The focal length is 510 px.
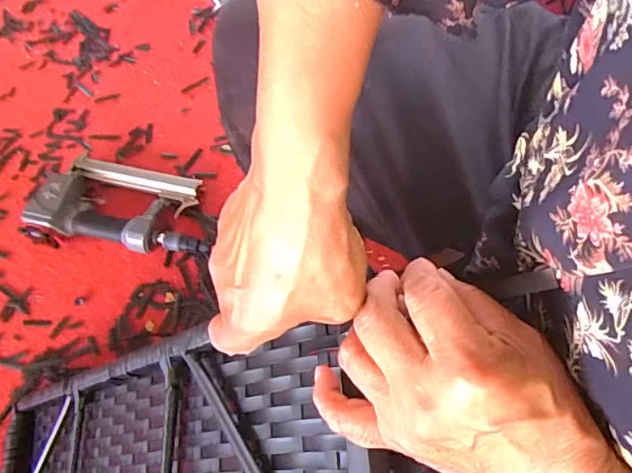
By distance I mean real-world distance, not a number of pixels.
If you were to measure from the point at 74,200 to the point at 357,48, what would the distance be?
2.425ft

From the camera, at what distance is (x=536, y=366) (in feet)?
0.657

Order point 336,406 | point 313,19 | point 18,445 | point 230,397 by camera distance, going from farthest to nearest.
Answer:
point 18,445
point 230,397
point 336,406
point 313,19

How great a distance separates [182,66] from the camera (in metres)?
0.942

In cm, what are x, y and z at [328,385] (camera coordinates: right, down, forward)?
(0.6, 7.4, 25.4)

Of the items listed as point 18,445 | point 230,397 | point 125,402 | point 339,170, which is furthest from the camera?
point 18,445

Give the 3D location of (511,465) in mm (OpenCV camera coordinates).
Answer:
(77, 90, 200)

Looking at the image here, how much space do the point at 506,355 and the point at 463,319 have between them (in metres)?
0.020

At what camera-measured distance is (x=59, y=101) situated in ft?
3.082

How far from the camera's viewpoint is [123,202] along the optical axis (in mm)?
841

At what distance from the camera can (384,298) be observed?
0.228 meters

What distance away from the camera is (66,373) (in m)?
0.723

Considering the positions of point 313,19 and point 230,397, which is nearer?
point 313,19

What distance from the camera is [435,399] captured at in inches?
7.66

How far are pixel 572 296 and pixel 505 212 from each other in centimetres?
7.3

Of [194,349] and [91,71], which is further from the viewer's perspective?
[91,71]

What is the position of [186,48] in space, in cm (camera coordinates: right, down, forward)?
(-24.3, -35.5, 95.8)

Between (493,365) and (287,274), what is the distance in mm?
86

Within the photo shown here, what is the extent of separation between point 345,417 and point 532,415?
3.29 inches

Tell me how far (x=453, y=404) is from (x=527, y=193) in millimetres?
109

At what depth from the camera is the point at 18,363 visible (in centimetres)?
74.1

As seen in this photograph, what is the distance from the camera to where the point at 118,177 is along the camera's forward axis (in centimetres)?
83.0

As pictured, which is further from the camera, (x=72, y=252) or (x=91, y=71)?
(x=91, y=71)
